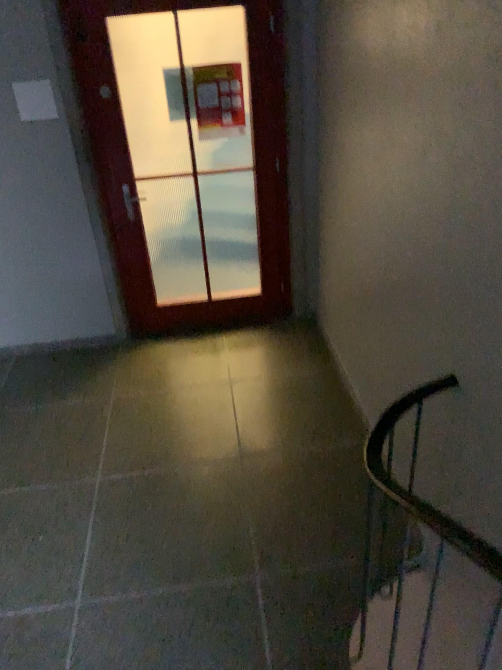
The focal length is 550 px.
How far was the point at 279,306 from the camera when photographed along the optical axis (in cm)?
400

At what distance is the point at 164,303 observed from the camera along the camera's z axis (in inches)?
153

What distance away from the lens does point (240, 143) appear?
135 inches

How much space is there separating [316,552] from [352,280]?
1336 millimetres

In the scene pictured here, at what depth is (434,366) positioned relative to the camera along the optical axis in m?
1.97

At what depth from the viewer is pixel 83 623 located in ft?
6.98

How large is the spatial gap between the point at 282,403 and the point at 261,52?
2029mm

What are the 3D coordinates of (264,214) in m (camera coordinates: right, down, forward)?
(0.09, -0.74, 3.65)

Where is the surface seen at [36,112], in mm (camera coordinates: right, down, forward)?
(-1203, -1212, 3125)

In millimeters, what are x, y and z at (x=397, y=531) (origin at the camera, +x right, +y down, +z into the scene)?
(579, 799, 2176)

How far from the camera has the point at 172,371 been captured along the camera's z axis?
3.56 metres

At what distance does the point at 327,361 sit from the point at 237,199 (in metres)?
1.20

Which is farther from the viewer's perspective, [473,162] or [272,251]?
[272,251]

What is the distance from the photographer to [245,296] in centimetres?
395

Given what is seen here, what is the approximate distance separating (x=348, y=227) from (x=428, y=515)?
5.52ft

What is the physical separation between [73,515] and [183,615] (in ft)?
2.49

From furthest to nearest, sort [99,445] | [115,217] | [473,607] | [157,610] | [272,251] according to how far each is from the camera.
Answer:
1. [272,251]
2. [115,217]
3. [99,445]
4. [157,610]
5. [473,607]

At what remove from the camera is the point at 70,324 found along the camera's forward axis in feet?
12.6

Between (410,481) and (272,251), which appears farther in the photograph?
(272,251)

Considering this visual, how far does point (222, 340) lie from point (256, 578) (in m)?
1.87

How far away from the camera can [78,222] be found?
3.50m

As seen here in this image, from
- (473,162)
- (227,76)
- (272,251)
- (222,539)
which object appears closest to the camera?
(473,162)

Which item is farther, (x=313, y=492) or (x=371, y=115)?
(x=313, y=492)
